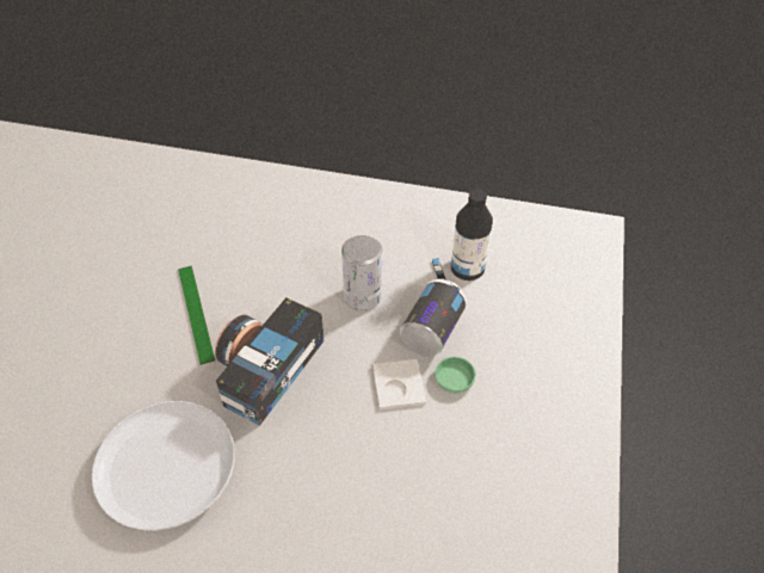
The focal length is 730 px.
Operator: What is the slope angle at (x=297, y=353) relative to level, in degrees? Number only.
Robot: 89
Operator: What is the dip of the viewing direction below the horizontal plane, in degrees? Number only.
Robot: 49
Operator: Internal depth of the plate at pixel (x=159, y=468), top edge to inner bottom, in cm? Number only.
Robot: 2
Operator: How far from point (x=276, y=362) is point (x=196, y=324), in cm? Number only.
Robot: 21
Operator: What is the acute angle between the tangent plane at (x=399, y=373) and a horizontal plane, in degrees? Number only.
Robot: 0
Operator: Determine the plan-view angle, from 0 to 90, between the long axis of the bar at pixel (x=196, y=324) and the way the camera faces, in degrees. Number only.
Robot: 20
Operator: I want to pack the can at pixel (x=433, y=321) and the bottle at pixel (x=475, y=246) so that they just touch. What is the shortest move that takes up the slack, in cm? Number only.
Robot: 7
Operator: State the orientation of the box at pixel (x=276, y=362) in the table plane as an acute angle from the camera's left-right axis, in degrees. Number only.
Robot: 61
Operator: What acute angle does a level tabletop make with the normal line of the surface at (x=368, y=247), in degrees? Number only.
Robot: 90
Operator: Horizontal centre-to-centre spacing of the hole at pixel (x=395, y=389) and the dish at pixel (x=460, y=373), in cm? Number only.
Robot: 10
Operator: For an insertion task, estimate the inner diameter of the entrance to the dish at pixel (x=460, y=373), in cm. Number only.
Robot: 6
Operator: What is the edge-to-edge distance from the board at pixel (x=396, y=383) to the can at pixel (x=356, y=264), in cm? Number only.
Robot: 11
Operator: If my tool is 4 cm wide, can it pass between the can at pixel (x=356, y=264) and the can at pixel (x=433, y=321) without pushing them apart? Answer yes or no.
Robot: yes
